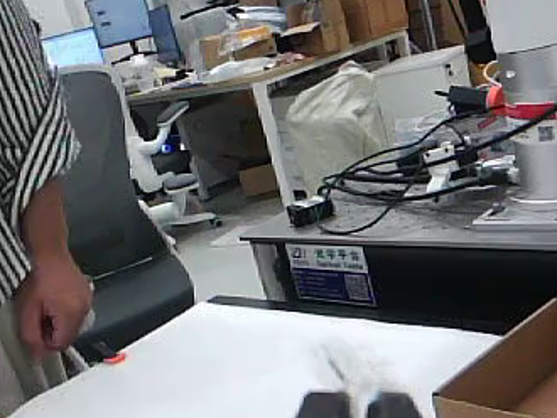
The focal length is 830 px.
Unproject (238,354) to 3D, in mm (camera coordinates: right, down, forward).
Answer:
(-39, 143, 812)

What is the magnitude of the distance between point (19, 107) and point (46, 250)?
15.4 centimetres

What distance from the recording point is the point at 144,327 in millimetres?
1955

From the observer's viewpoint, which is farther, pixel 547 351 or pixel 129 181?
pixel 129 181

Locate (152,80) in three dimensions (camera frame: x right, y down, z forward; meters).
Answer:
(-0.608, -0.628, 4.141)

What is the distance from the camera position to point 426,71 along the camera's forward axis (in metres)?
3.289

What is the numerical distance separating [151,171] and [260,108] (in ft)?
1.813

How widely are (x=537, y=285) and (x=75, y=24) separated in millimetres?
4224

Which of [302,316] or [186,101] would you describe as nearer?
[302,316]

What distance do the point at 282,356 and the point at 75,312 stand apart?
0.878ft

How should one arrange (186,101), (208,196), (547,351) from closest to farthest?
(547,351)
(186,101)
(208,196)

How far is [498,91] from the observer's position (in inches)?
37.11

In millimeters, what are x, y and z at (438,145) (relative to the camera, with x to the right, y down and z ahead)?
(188, -75, 965)

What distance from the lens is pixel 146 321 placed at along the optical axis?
1956 mm

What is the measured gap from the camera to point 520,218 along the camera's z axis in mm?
775

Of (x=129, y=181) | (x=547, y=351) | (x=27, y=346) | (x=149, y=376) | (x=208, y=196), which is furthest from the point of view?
(x=208, y=196)

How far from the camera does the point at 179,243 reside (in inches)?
155.04

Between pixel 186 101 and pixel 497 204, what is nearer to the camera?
pixel 497 204

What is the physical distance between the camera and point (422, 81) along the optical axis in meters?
3.313

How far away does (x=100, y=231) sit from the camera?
2.229 meters

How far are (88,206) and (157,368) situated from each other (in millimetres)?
1422

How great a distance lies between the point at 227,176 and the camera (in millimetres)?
4407

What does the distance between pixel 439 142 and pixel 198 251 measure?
2.813 meters
